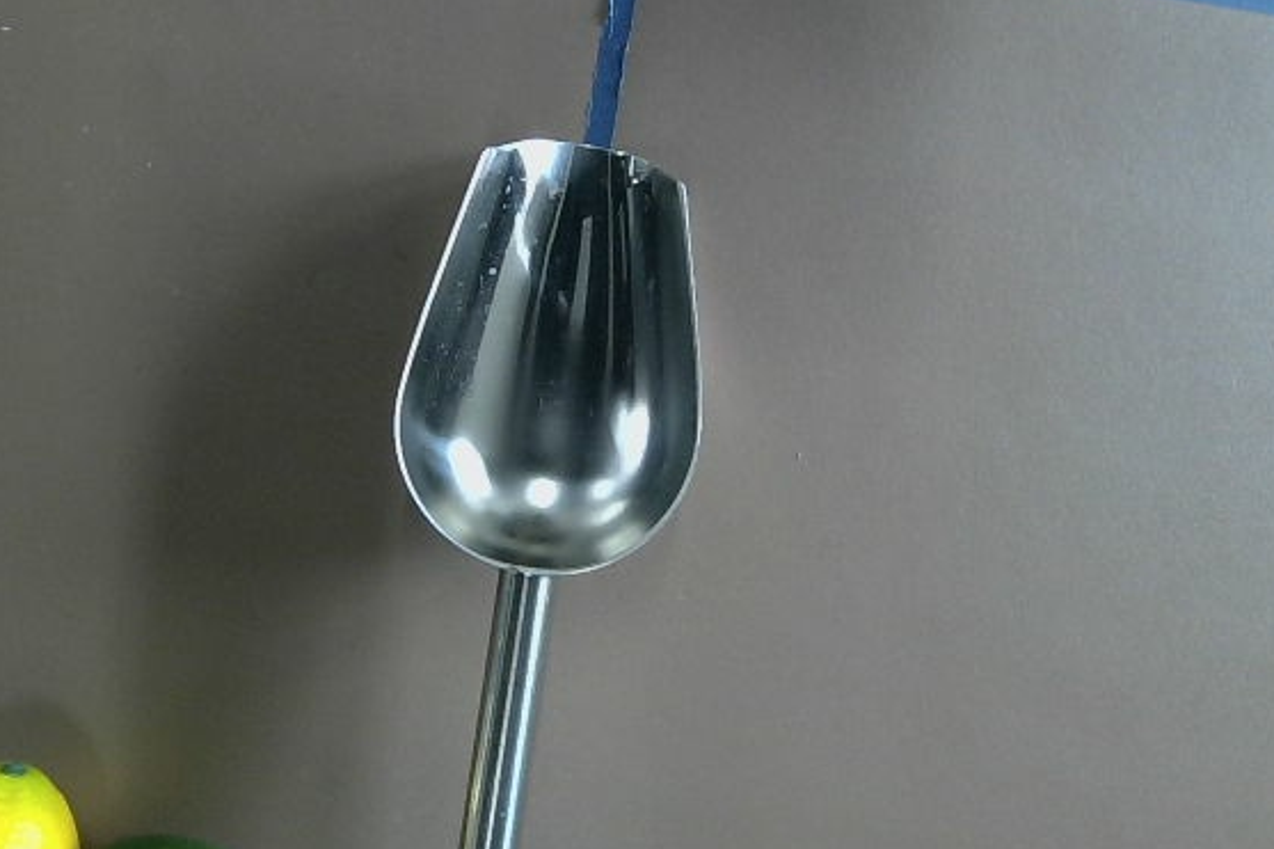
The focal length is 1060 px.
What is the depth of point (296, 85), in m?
0.380
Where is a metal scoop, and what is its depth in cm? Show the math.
Location: (550, 390)
Edge pixels: (421, 509), (671, 509)
Apparent size = 671 − 421 = 250 px
Actual size ≈ 8.0 cm
Depth = focal length × actual size ÷ apparent size = 1060 × 8.0 ÷ 250 = 33.9 cm
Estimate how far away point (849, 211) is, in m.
0.381
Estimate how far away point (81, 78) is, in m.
0.379
